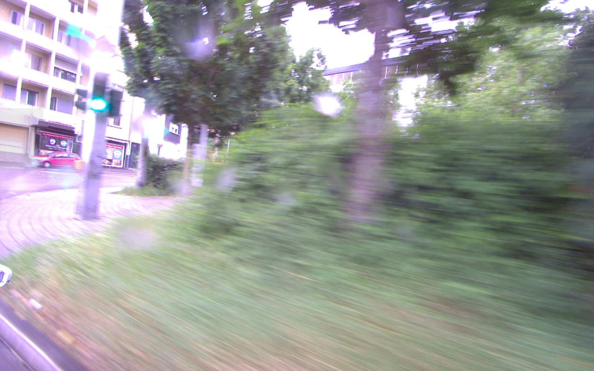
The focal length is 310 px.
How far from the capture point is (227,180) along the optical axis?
11.5 feet

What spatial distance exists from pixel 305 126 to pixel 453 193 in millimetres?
1789

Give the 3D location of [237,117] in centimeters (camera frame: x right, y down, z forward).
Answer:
(-302, -361, 1506)

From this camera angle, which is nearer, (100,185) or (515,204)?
(515,204)

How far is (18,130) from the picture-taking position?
87.4 ft

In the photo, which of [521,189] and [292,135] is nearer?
[521,189]

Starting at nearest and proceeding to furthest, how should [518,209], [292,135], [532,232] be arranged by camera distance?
[532,232] → [518,209] → [292,135]

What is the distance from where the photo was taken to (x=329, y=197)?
2.99 m

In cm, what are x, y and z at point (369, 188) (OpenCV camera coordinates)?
(67, -5, 288)

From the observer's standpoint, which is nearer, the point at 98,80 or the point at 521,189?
the point at 521,189

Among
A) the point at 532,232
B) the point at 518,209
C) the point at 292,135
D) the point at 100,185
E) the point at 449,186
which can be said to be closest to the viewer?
the point at 532,232

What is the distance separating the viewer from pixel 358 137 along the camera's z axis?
9.76ft

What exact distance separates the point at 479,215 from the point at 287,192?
77.2 inches

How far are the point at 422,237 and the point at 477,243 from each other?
49cm

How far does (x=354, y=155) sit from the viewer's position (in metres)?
3.01

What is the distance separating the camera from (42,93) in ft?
90.1

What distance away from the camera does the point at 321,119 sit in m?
3.93

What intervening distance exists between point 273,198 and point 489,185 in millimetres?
2147

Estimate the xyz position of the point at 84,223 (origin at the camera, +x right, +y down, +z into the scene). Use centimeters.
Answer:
(-444, 59, 636)

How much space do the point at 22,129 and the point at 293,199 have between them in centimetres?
3443

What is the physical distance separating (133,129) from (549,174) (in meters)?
39.4

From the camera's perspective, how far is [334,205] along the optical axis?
9.22 ft

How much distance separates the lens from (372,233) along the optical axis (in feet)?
8.84
